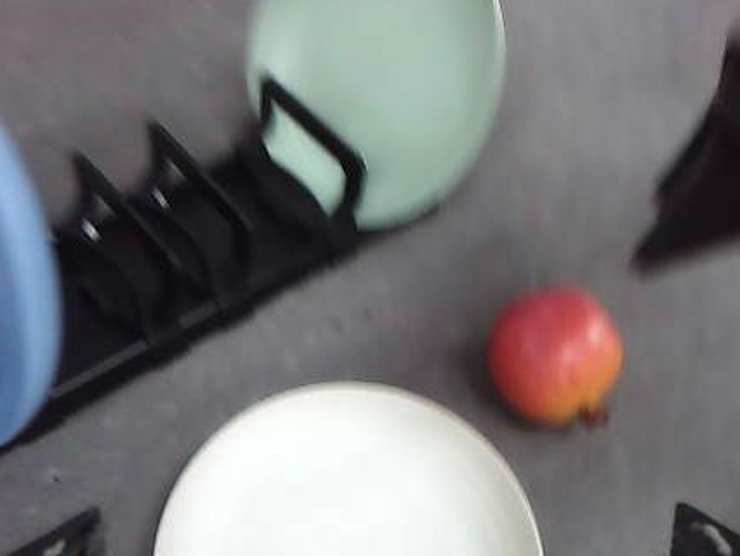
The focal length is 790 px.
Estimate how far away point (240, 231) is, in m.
0.482
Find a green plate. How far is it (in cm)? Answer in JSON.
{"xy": [377, 21], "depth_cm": 54.7}
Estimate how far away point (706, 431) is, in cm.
52.1
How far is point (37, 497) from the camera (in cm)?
43.5
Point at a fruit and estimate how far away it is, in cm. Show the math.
Pixel: (555, 350)
Opposite edges: (555, 289), (555, 424)
Size in the image = 424 - 289 = 135 px
True size ~ 8.3 cm
Distance = focal length * true size / size in the image = 790 * 8.3 / 135 = 48.6 cm
